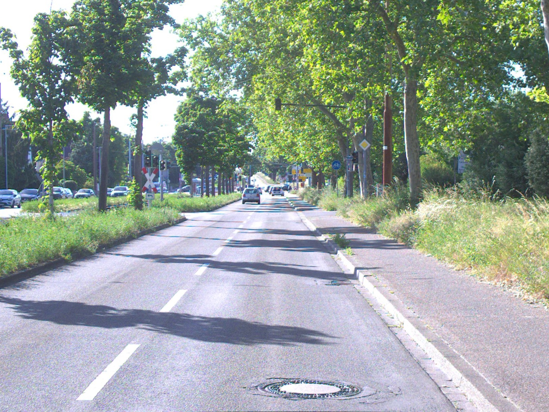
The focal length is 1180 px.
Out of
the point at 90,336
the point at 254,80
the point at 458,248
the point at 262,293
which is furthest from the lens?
the point at 254,80

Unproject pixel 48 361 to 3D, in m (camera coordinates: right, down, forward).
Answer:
(-1.95, 1.33, 10.16)

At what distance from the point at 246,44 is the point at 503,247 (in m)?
41.7

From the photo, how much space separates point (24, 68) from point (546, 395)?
871 inches

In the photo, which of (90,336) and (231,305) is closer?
(90,336)

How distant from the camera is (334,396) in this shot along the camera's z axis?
869 cm

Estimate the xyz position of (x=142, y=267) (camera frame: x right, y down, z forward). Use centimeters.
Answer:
(-243, 112, 2166)

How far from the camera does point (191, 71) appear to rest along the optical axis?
161 feet

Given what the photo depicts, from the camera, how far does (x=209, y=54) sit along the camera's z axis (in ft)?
194

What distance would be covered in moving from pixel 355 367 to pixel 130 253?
1693 centimetres

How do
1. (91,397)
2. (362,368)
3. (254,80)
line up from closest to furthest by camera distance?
(91,397), (362,368), (254,80)

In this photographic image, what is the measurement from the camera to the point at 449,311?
1379 cm

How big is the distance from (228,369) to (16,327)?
12.2 ft

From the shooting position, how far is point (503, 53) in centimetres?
3197

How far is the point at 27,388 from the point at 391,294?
26.3ft

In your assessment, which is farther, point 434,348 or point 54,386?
point 434,348

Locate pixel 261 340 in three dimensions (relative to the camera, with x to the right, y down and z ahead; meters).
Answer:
(-0.13, 1.34, 11.81)

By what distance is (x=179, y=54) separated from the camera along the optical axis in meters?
47.7

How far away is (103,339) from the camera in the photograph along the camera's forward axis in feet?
38.8

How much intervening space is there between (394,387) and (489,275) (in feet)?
29.3

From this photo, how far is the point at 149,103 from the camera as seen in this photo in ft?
158

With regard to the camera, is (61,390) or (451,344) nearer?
(61,390)

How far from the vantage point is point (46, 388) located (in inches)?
353
